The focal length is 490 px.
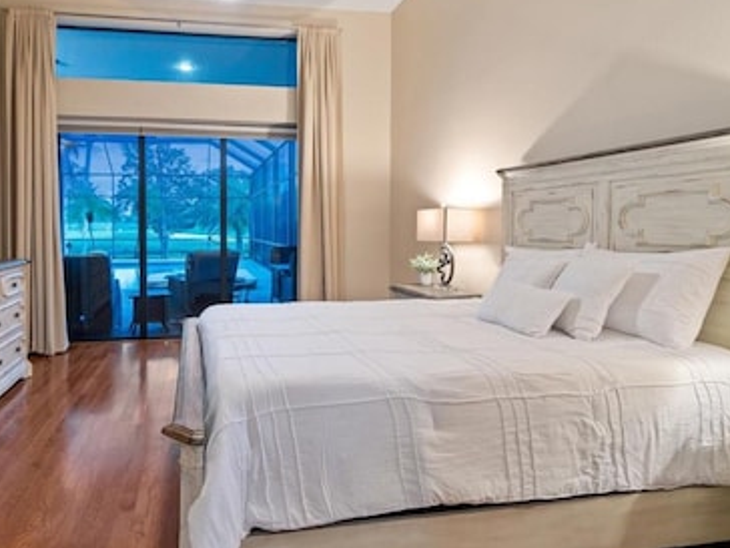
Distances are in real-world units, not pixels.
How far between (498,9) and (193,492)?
3482 mm

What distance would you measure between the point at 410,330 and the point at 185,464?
126 cm

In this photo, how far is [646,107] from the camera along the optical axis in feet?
8.46

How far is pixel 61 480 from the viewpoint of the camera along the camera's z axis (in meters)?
2.05

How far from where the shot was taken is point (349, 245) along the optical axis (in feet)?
16.6

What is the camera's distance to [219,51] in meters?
4.61

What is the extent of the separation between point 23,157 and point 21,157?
0.02 meters

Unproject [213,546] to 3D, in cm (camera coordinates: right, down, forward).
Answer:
(-40, 69, 122)

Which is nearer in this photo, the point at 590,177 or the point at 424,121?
the point at 590,177

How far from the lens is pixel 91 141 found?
14.0 feet

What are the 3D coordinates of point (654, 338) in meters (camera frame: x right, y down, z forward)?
(1.03, 0.23, 2.16)

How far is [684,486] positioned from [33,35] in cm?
514

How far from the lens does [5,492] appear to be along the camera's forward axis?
74.9 inches

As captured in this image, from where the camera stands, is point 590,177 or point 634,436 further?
point 590,177

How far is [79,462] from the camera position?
2225 mm

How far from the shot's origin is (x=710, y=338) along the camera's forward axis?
2317 millimetres

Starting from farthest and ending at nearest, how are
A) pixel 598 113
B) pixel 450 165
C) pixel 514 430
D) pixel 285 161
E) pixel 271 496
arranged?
pixel 285 161, pixel 450 165, pixel 598 113, pixel 514 430, pixel 271 496

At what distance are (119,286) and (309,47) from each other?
305 centimetres

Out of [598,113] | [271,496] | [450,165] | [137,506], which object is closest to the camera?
[271,496]

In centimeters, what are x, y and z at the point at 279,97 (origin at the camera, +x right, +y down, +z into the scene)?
(-90, -178, 469)

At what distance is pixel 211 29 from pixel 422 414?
14.1 feet

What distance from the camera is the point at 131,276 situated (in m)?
4.56

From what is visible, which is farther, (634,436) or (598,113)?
(598,113)
